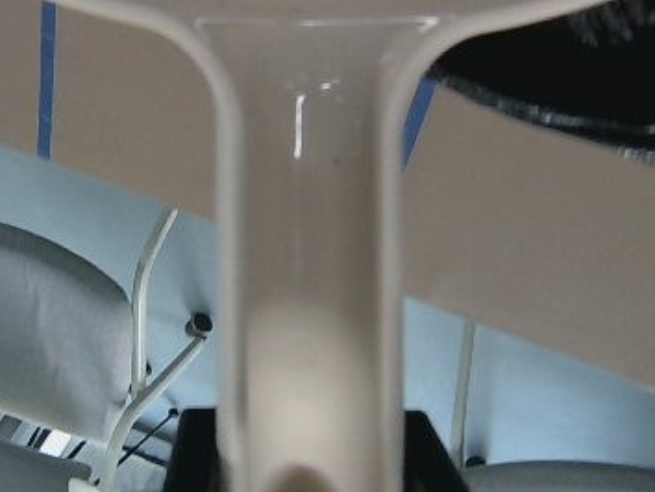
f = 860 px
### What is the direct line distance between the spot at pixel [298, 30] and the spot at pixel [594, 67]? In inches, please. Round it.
10 in

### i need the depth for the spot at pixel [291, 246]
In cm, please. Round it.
14 cm

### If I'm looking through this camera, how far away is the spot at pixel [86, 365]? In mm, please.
1159 mm

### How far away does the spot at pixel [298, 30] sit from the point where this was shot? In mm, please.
140 mm

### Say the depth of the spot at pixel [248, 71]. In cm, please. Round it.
14 cm

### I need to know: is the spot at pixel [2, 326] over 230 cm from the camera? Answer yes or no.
no

